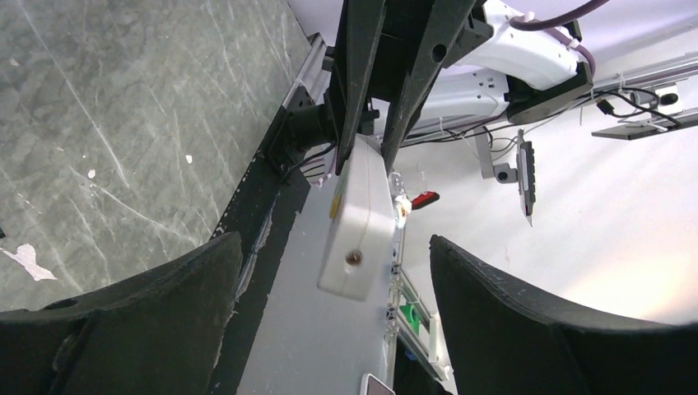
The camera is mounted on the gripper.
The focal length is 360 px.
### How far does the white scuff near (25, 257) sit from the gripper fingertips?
Around 24.9 centimetres.

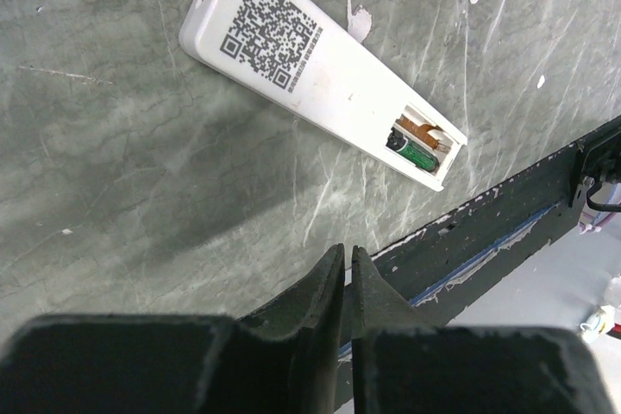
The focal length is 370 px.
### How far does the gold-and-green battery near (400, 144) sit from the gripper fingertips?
Around 6.3 centimetres.

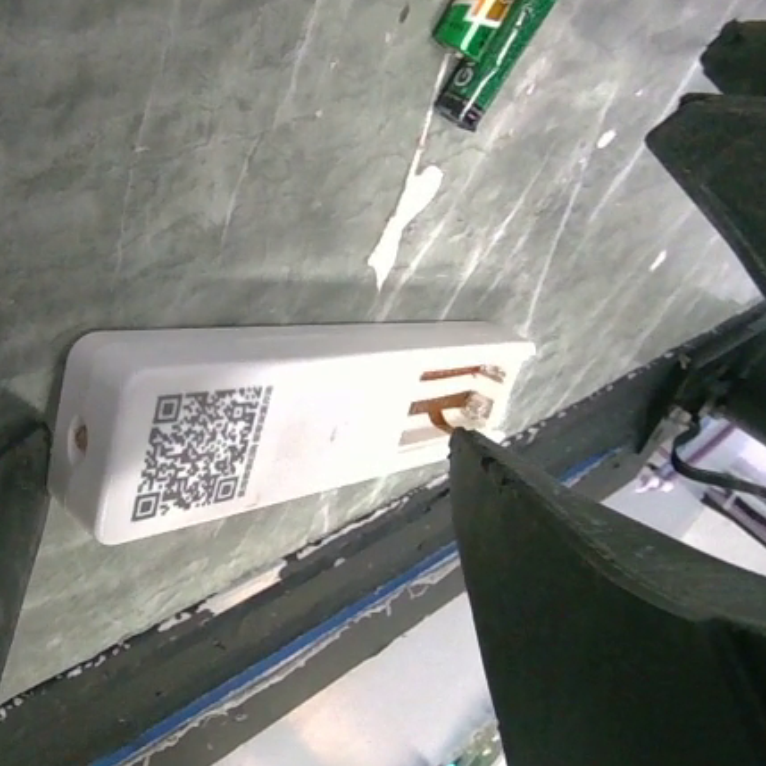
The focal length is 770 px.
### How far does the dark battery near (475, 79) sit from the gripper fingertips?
Around 8.9 centimetres.

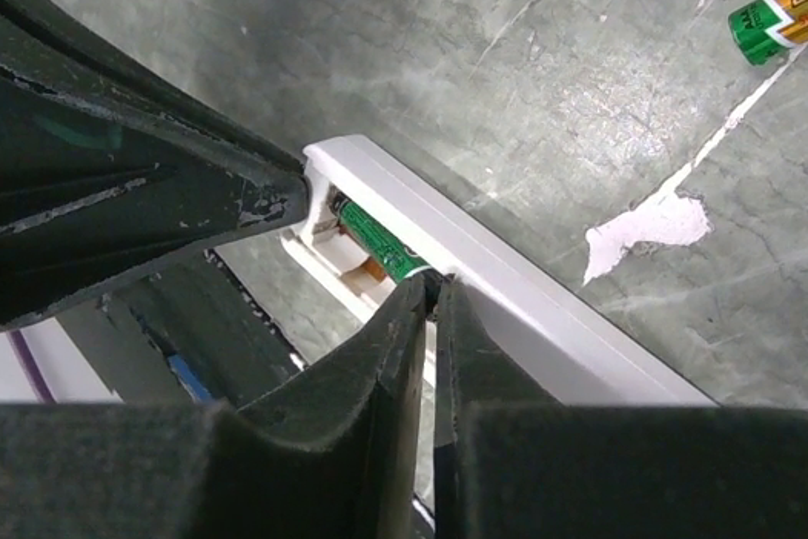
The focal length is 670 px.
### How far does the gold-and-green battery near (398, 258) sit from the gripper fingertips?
Around 1.9 centimetres.

